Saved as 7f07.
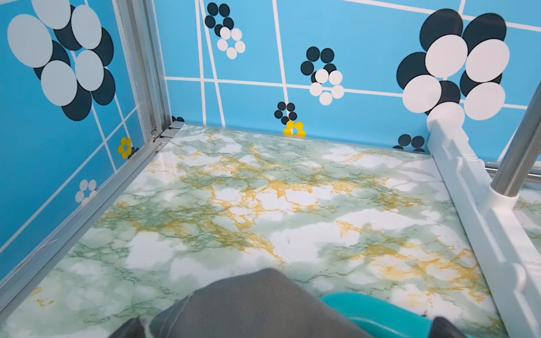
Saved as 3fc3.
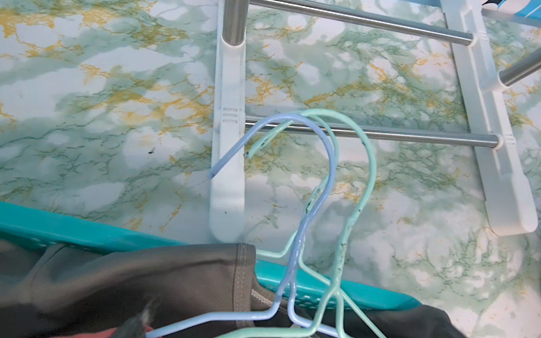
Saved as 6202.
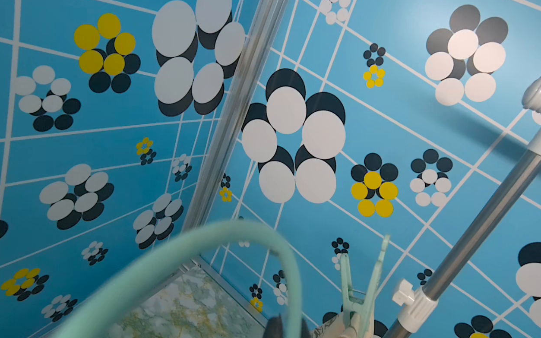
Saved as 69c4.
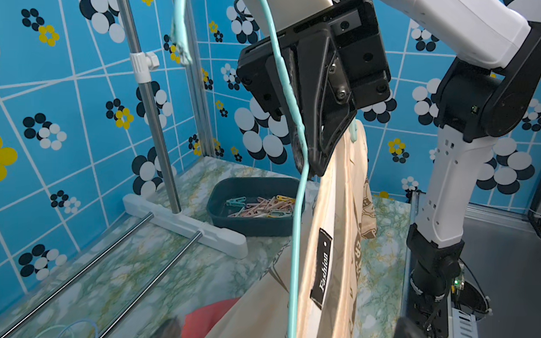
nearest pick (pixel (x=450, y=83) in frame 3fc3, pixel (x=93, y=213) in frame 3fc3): pixel (x=93, y=213) in frame 3fc3
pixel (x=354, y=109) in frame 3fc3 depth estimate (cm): 39.2
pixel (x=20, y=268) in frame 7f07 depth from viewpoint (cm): 31.2
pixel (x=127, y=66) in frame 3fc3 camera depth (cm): 32.7
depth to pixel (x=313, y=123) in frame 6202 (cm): 58.4
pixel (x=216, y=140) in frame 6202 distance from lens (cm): 67.3
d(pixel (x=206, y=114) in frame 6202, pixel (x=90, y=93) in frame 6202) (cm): 24.1
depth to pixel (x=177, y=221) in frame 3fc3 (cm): 29.7
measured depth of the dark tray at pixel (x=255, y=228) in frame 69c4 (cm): 70.7
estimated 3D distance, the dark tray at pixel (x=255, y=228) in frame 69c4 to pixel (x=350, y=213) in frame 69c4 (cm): 49.6
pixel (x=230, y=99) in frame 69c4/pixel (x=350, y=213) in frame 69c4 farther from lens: pixel (x=230, y=99) in frame 69c4
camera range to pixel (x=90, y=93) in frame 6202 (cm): 38.5
